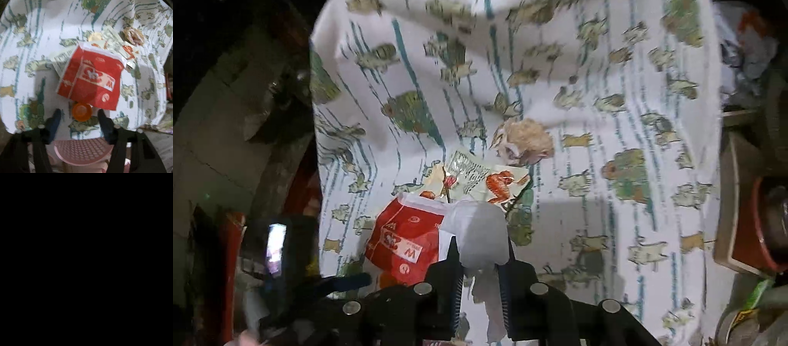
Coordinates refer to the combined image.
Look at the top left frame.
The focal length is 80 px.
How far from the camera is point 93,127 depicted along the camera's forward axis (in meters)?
0.131

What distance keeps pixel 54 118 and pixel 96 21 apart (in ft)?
0.739

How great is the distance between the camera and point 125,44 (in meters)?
0.179

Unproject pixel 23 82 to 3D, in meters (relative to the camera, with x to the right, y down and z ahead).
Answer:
(-0.110, -0.008, 0.111)

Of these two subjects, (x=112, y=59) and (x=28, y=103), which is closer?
(x=28, y=103)

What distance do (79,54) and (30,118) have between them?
0.418ft

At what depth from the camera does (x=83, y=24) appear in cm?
16.1

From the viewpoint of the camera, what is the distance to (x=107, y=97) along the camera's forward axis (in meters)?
0.115

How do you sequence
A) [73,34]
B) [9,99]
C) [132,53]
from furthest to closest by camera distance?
[132,53], [73,34], [9,99]

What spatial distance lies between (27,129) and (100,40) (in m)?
0.231

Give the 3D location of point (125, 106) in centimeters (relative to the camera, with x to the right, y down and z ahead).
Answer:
(8.5, 4.1, 15.6)

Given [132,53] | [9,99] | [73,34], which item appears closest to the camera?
[9,99]

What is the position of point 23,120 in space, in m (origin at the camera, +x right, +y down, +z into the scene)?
(-0.108, 0.058, 0.100)

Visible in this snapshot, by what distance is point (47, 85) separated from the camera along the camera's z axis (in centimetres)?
12.3

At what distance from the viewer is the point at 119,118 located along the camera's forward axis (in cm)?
14.8

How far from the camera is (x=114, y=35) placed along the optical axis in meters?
0.177

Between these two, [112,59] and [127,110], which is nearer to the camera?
[112,59]

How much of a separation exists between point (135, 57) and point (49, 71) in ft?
0.663

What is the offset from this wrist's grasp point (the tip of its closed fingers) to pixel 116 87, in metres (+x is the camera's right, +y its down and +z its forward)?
(0.062, -0.039, 0.001)

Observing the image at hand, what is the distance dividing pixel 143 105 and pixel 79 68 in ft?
0.624

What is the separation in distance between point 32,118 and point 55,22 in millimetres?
204

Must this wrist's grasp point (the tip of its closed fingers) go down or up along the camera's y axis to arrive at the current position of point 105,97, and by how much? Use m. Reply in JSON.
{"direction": "up", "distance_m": 0.024}

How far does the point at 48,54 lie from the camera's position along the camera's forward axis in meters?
0.132

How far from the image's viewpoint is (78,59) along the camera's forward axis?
0.103 m

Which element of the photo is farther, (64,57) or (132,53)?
(132,53)

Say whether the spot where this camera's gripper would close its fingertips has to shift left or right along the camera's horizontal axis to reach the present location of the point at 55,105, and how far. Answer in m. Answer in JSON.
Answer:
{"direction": "left", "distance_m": 0.038}

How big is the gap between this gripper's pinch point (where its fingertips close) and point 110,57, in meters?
0.108
